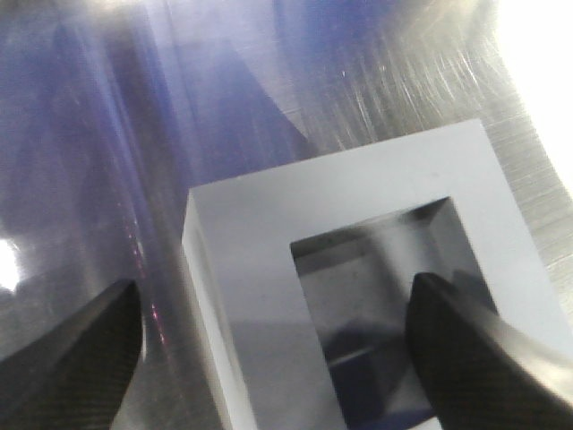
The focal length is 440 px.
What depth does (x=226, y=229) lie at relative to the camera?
0.395ft

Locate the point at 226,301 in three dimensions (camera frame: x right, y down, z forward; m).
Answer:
(-0.013, 0.028, 0.116)

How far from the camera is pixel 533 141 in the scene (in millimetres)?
254

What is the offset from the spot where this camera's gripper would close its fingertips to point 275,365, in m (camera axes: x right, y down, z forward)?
(-0.001, 0.014, -0.006)

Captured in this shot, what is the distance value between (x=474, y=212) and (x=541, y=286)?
0.028 meters

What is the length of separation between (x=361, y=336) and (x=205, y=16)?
179 mm

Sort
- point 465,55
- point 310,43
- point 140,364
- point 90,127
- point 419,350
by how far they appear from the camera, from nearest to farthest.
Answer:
point 419,350 < point 140,364 < point 90,127 < point 310,43 < point 465,55

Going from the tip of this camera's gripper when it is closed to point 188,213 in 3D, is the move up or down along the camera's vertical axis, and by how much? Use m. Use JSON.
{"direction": "up", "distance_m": 0.025}

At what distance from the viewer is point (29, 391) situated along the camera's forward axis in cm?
6.8

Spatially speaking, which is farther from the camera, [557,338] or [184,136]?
[184,136]

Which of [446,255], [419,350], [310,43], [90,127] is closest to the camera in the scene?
[419,350]

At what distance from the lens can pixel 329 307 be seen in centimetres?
13.1

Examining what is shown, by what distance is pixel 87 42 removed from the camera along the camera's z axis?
0.212m

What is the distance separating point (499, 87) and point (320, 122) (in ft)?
0.379

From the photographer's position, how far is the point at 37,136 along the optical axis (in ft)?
0.636

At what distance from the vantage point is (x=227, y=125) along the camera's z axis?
216 mm

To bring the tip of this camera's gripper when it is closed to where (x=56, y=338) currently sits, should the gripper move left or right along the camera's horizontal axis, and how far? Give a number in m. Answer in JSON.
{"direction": "left", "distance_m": 0.043}

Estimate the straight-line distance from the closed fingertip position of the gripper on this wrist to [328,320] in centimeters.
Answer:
1.8

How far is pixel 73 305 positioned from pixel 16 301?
0.069 feet

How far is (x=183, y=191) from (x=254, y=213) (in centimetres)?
8.7

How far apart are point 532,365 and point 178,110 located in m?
0.179

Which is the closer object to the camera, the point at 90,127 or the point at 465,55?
the point at 90,127

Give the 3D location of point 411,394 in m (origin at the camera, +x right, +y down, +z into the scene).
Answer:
(0.038, 0.056, 0.126)

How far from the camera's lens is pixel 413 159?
0.448ft

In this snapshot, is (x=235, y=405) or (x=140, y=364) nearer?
(x=235, y=405)

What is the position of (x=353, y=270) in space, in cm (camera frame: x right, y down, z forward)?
(2.3, 2.3, 13.6)

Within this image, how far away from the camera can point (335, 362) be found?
126 millimetres
